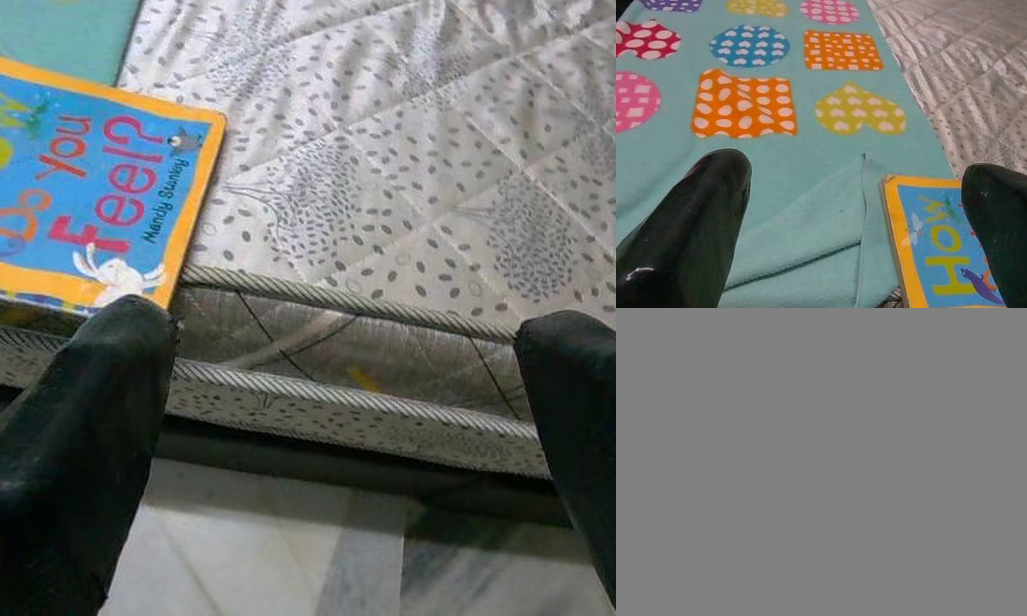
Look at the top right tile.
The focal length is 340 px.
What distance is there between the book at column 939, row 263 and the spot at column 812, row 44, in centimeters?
Roughly 44.5 cm
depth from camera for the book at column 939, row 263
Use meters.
Roughly 0.310 m
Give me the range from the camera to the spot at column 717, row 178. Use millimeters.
Roughly 82 mm
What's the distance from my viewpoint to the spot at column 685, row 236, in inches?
Roughly 2.5 in
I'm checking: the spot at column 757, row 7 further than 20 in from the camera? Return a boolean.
True
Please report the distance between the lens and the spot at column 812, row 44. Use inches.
Roughly 24.1 in
